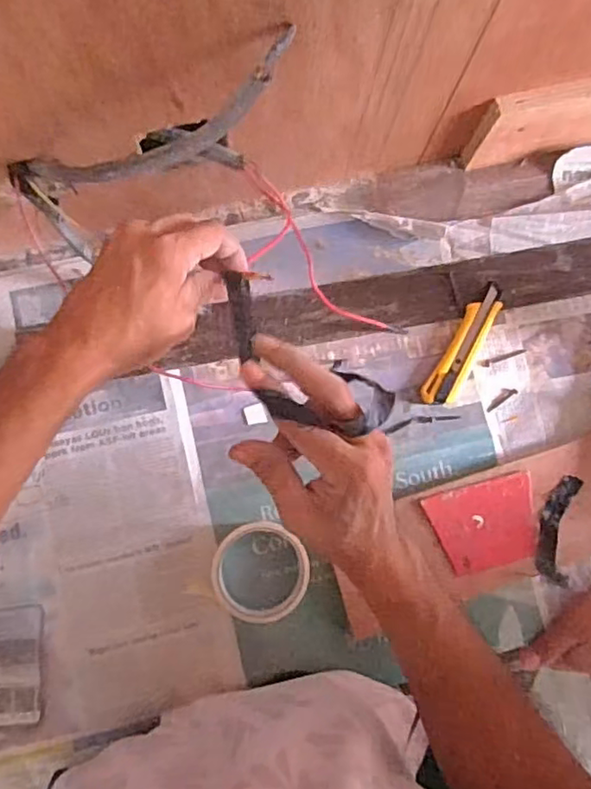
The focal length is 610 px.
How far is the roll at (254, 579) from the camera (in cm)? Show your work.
Edges: (260, 521), (260, 624)
Actual span across the view ≈ 9.8 cm
Apparent span = 624 − 521 = 103 px
Distance from the camera = focal length × actual span / apparent span = 610 × 9.8 / 103 = 58.0 cm
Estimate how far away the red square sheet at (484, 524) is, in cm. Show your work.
Edges: (421, 508), (529, 477)
Actual span across the view ≈ 11.2 cm
Apparent span = √((529 − 421)² + (508 − 477)²) = 112 px
Distance from the camera = focal length × actual span / apparent span = 610 × 11.2 / 112 = 61.0 cm
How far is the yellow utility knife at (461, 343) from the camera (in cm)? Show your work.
Edges: (498, 288), (431, 404)
Actual span across the view ≈ 13.9 cm
Apparent span = √((498 − 431)² + (404 − 288)²) = 134 px
Distance from the camera = focal length × actual span / apparent span = 610 × 13.9 / 134 = 63.3 cm
